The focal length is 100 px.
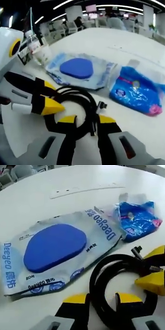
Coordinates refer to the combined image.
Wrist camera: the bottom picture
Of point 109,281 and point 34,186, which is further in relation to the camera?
point 34,186

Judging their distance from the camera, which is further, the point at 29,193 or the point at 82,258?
the point at 29,193

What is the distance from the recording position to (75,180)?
0.359 meters

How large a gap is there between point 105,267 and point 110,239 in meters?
0.046

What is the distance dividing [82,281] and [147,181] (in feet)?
2.375

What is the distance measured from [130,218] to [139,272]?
0.380ft

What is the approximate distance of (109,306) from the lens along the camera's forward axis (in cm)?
10.8

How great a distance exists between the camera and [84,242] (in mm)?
158

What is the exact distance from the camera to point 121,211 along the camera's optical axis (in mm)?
169

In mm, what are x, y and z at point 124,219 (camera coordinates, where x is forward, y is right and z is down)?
(182, 81, -58)

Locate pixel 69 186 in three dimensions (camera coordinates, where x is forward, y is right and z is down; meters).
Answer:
(0.325, -0.059, -0.229)

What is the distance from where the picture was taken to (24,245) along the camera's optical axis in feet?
0.524

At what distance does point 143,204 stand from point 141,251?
0.411 feet

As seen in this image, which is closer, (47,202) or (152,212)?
(152,212)

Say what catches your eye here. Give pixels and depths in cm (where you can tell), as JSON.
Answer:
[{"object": "flat white strip", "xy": [84, 190], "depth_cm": 29.3}, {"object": "black cable coil", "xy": [96, 279]}, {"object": "blue wipes packet", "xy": [138, 220], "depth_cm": 18.5}, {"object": "white table", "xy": [32, 200], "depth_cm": 28.0}]

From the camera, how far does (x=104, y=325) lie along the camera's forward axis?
9.8cm

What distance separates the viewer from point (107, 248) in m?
0.148

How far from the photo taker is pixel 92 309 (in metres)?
0.113
